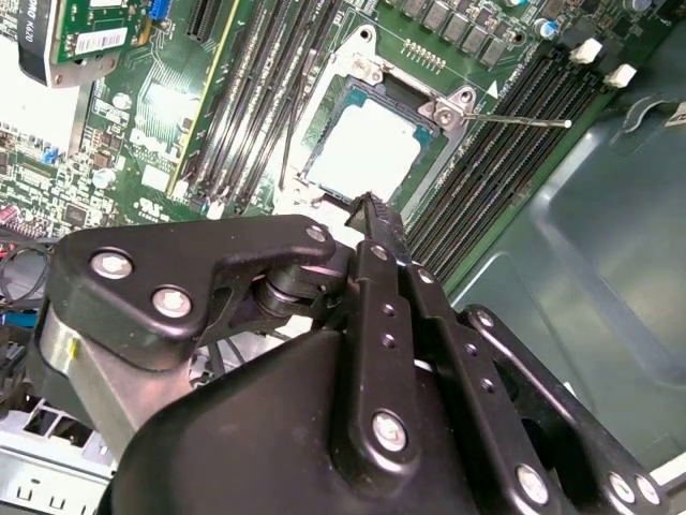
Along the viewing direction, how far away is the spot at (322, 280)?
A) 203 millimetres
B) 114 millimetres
B
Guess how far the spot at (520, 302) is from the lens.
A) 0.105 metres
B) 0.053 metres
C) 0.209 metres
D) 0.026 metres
C
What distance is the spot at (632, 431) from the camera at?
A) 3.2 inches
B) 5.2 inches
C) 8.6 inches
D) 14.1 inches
B
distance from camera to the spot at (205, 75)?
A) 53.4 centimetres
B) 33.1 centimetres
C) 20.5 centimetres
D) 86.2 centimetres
C
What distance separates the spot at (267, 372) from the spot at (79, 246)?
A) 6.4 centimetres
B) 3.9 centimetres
B
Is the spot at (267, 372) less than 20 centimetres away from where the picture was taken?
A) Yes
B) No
A
